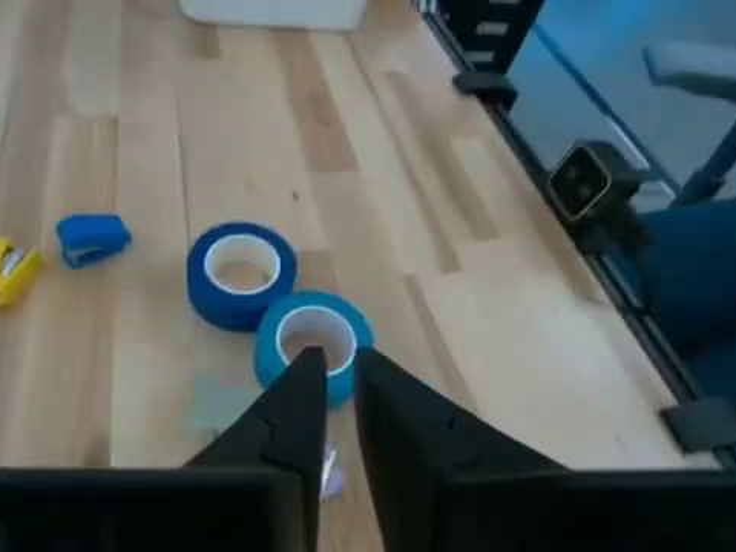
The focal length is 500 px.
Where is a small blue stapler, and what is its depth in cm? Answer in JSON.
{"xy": [91, 241], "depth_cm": 28.4}
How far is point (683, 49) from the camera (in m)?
0.530
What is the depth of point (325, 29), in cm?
50.3
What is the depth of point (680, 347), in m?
0.370
